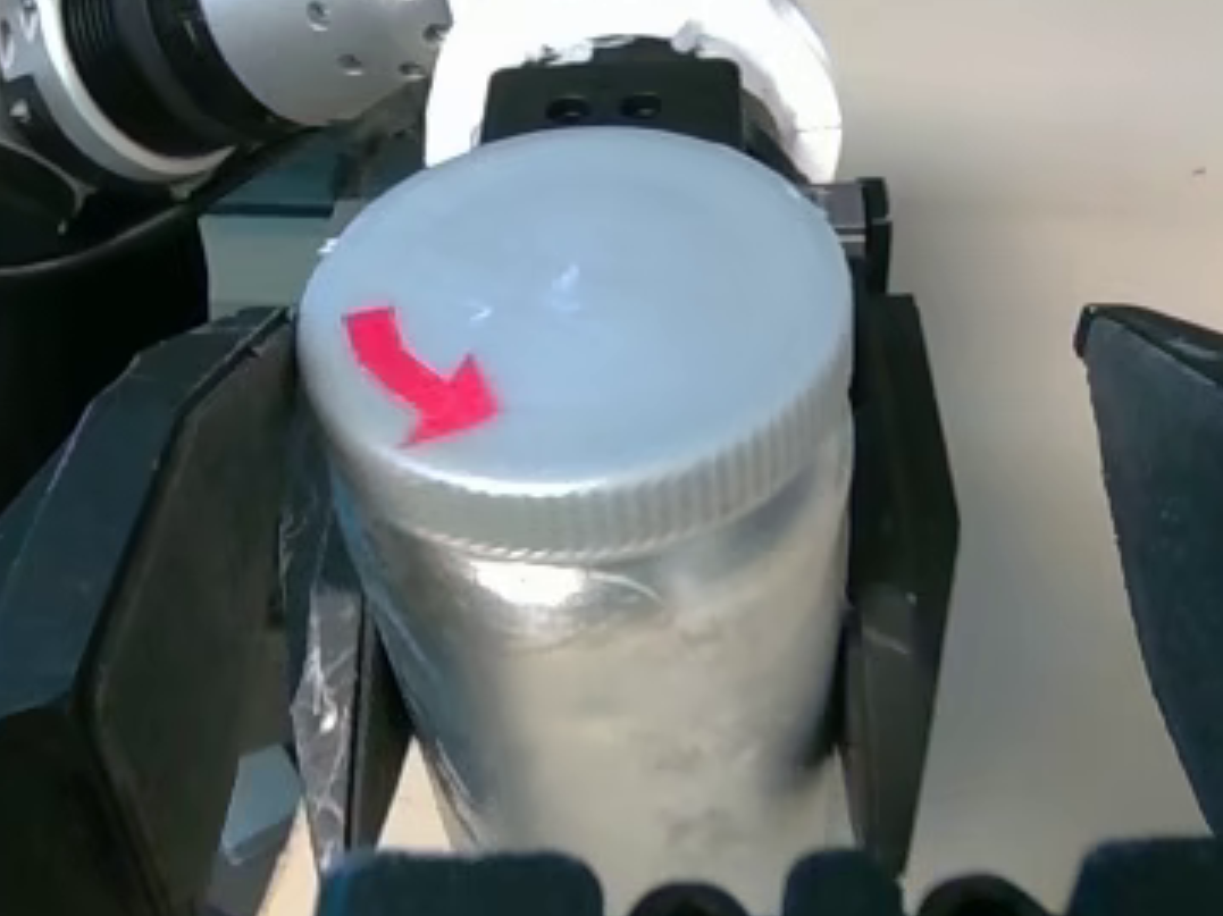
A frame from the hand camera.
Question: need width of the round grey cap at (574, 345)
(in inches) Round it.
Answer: It measures about 2 in.

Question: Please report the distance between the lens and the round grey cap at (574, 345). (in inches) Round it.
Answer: 5 in from the camera.

